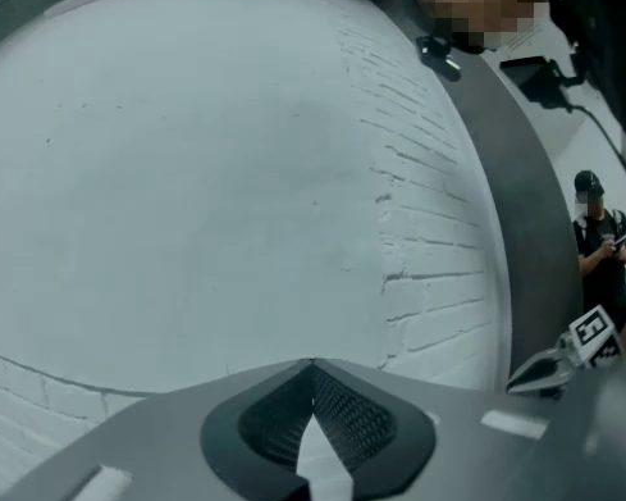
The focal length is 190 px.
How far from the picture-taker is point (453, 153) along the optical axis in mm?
465

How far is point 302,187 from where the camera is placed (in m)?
0.265

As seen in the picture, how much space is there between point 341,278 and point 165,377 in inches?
9.41

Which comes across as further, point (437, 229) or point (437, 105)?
point (437, 105)

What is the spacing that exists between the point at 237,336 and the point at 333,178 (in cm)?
25.1

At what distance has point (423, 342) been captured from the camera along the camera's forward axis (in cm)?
27.2

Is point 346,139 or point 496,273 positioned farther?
point 496,273

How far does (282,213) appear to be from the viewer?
245 millimetres

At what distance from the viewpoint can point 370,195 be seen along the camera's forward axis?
0.996ft

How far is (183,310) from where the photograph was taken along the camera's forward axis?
0.179 metres

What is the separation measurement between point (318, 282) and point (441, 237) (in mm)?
283

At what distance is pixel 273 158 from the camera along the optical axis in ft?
0.857

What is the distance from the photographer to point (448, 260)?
0.342 m

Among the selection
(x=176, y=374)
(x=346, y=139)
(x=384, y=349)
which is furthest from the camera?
(x=346, y=139)

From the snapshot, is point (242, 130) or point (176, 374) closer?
point (176, 374)

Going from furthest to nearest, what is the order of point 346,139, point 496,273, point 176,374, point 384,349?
point 496,273 → point 346,139 → point 384,349 → point 176,374

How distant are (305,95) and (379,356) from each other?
18.19 inches

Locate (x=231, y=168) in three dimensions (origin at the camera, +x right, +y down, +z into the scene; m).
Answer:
(-0.107, -0.109, 0.237)

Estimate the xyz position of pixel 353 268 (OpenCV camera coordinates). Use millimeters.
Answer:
(56, 24, 260)

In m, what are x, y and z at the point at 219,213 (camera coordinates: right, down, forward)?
(-0.111, -0.046, 0.219)

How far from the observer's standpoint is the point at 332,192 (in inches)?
10.97

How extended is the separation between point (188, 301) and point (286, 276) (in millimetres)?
113

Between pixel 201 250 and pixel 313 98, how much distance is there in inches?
13.21
